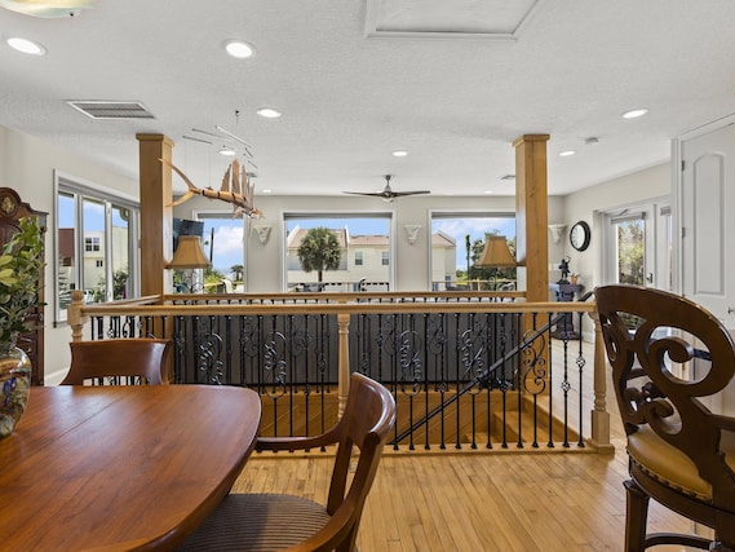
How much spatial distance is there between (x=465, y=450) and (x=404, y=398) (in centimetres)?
143

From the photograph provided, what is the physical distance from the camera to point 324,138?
445 centimetres

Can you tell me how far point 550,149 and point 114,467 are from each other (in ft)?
16.9

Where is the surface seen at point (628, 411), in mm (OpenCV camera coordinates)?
(719, 375, 1231)

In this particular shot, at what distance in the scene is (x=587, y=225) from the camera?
740cm

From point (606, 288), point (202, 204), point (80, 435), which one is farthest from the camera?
point (202, 204)

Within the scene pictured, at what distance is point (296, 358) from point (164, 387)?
257 cm

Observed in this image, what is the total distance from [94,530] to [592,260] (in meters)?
7.87

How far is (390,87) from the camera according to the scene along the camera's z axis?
316 centimetres

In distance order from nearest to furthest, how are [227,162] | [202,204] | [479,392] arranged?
[479,392]
[227,162]
[202,204]

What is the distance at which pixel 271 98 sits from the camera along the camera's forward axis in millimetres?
3318

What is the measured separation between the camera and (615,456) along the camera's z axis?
2621 millimetres

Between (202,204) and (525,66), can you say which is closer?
(525,66)

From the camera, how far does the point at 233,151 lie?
4.87 meters

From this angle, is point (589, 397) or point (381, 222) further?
point (381, 222)

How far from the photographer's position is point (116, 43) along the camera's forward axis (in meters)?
2.45

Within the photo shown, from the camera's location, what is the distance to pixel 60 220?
183 inches

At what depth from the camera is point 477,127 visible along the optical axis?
413 cm

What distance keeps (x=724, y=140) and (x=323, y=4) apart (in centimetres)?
379

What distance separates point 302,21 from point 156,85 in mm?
1386

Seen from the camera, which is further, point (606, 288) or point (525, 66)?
point (525, 66)

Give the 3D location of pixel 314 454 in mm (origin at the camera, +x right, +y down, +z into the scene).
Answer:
(-321, 1069, 2592)

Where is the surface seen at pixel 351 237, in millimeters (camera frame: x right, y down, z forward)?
(-308, -742, 8307)
